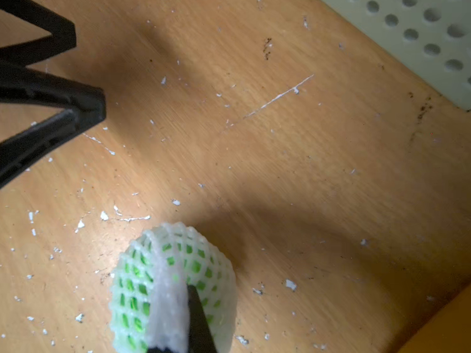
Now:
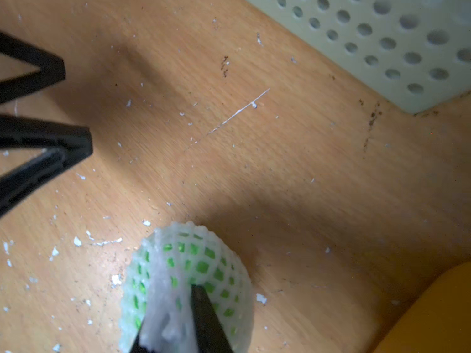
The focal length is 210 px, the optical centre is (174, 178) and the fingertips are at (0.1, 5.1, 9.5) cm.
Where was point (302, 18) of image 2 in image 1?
[359, 0]
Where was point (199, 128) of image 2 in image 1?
[236, 110]
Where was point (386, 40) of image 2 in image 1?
[455, 29]
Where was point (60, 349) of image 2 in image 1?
[82, 318]
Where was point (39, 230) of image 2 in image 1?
[65, 202]
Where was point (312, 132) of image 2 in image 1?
[356, 122]
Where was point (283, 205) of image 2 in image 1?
[320, 194]
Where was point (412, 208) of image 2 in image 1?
[456, 206]
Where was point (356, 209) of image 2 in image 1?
[396, 203]
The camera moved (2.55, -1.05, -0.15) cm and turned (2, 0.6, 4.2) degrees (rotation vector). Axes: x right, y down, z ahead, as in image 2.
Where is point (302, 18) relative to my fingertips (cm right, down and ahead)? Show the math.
Match in image 1: (359, 0)
Lens distortion: small
Corrected for the turn = (359, 0) rotated by (-2, -0.6, -4.2) degrees = (337, 1)
Disparity in x = 337 - 302 = 35 px
Pixels from centre = 337 - 174 = 163 px
Depth = (focal length * move right - pixels from centre * move ahead) / disparity = (210 * 2.55 - 163 * (-0.15)) / 35 = (535.5 - (-24.45)) / 35 = 559.95 / 35 = 16.0 cm
Right of the camera ~ 9.7 cm
Down from the camera ~ -11.4 cm
Offset = (right, down, depth) - fingertips = (9.7, -11.4, 16.0) - (0.1, 5.1, 9.5) = (9.6, -16.5, 6.5) cm
Between the fingers? no
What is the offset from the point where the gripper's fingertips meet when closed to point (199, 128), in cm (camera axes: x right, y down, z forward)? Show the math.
Match in image 1: (236, 110)
Lens distortion: small
Corrected for the turn = (236, 110) rotated by (-2, -0.6, -4.2) degrees = (228, 114)
Disparity in x = 228 - 199 = 29 px
Pixels from centre = 228 - 174 = 54 px
Depth = (focal length * move right - pixels from centre * move ahead) / disparity = (210 * 2.55 - 54 * (-0.15)) / 29 = (535.5 - (-8.1)) / 29 = 543.6 / 29 = 18.7 cm
Right of the camera ~ 2.2 cm
Down from the camera ~ -4.2 cm
Offset = (right, down, depth) - fingertips = (2.2, -4.2, 18.7) - (0.1, 5.1, 9.5) = (2.1, -9.3, 9.2) cm
Between the fingers? no
